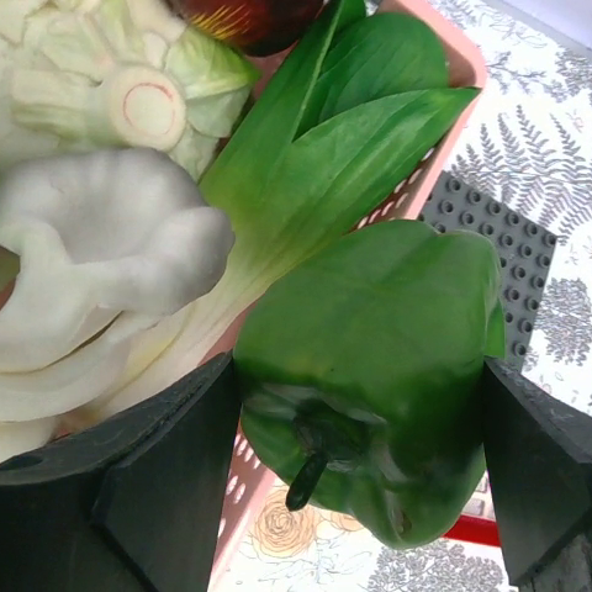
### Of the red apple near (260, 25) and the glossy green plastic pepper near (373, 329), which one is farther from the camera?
the red apple

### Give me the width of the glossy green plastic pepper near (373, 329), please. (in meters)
around 0.061m

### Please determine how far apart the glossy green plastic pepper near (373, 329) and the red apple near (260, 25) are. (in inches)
around 6.1in

